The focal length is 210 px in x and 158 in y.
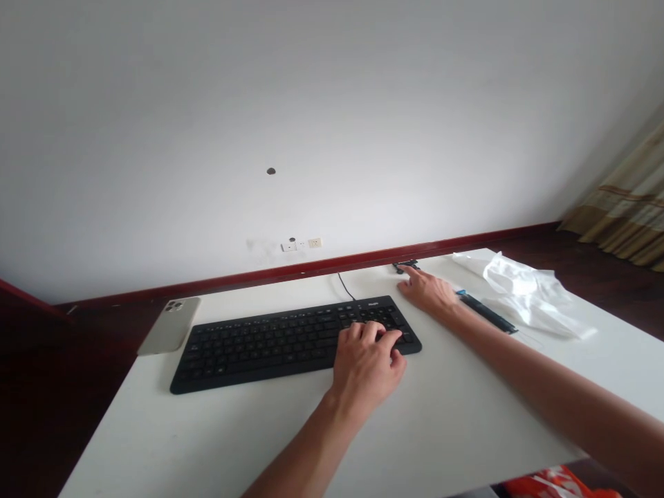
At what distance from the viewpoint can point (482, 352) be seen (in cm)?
35.4

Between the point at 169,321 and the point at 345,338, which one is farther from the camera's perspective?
the point at 169,321

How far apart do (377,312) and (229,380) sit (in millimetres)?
305

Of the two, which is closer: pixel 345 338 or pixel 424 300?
pixel 345 338

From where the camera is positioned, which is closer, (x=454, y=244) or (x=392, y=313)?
(x=392, y=313)

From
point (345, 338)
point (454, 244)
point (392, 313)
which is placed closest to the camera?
point (345, 338)

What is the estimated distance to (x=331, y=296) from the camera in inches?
19.81

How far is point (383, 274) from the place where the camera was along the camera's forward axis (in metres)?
0.561

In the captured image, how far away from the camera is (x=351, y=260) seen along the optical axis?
1.744 meters

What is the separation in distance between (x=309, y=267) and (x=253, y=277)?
1.418 feet

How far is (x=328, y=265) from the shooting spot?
1.704m

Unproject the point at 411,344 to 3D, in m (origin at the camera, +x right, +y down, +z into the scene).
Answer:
(0.138, 0.221, 0.383)

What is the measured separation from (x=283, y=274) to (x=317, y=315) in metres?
1.268

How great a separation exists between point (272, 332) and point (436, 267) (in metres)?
0.454

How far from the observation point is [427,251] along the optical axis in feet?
6.197

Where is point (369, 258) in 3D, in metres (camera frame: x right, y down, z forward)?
(0.311, 0.107, 1.806)

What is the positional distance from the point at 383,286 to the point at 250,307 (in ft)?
1.038

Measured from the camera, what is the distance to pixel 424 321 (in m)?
0.424

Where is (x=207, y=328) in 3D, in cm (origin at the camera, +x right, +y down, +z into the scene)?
(-25.7, 21.6, 42.8)

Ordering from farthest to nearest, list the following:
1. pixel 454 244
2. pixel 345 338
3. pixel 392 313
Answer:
pixel 454 244
pixel 392 313
pixel 345 338

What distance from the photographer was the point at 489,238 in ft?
6.097

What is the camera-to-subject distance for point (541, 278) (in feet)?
1.730

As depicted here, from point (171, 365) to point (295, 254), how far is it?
1.151 metres
